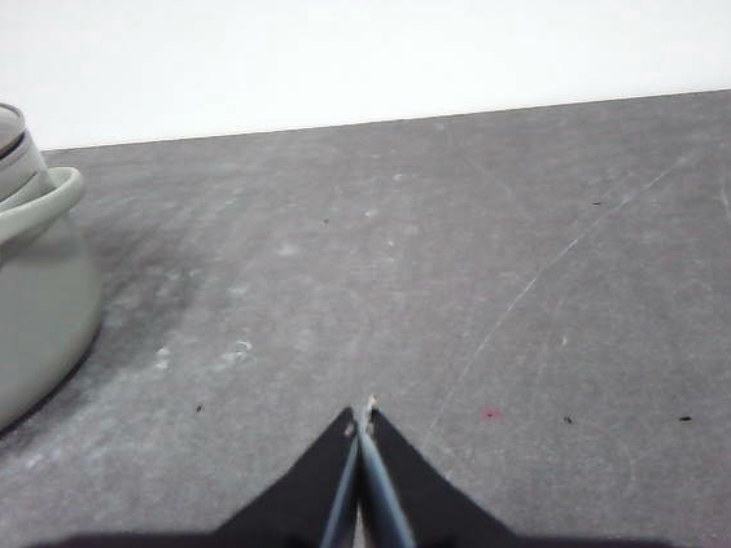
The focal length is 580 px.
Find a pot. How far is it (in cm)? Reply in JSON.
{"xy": [17, 268], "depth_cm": 29.7}
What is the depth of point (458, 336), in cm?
35.1
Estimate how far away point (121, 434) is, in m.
0.32
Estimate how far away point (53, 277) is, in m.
0.33
